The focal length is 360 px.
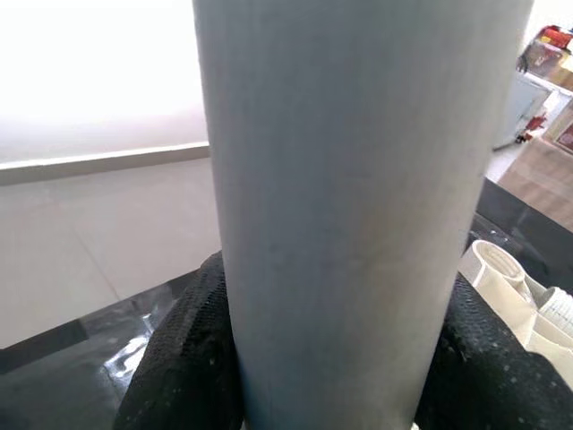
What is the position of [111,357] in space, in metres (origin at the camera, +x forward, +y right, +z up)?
(0.207, -0.098, -0.079)

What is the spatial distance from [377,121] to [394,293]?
25mm

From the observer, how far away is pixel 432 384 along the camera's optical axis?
0.204ft

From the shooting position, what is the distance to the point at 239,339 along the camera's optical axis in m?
0.061

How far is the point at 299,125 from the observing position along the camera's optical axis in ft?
0.165

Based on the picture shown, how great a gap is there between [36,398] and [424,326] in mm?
204

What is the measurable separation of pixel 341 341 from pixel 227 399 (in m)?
0.022

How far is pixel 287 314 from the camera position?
53mm

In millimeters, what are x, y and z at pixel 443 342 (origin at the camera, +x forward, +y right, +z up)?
(63, 27, -21)

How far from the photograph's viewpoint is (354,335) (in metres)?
0.053

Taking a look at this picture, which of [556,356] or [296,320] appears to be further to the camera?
[556,356]

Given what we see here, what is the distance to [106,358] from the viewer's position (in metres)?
0.205

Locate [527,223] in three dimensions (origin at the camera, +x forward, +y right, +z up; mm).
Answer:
(538, 351, -11)

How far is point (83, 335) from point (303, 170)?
0.690 feet

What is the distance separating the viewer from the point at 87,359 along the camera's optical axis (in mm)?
202

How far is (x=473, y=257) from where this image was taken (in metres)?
0.382

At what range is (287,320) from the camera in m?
0.053

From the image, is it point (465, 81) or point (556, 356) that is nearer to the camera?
point (465, 81)

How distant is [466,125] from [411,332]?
0.030 meters

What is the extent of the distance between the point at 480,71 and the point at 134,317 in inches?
9.06
